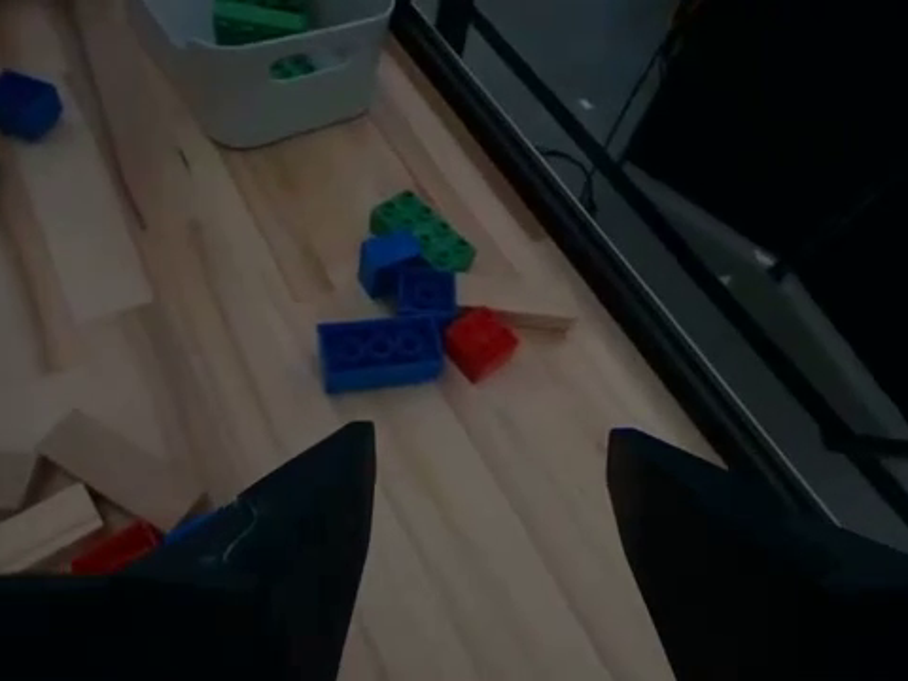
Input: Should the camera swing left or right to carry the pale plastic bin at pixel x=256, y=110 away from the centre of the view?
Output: right
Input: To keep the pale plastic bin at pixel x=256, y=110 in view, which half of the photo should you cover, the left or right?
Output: right
